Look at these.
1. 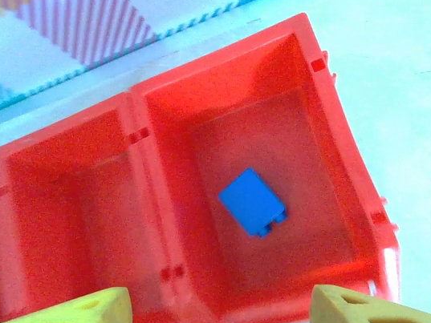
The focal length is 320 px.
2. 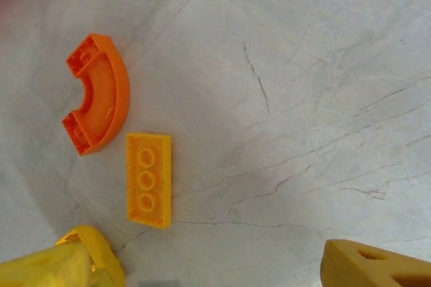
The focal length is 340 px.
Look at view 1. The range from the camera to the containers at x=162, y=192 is 19.3cm.
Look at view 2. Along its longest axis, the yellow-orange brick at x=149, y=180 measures 6.6cm.
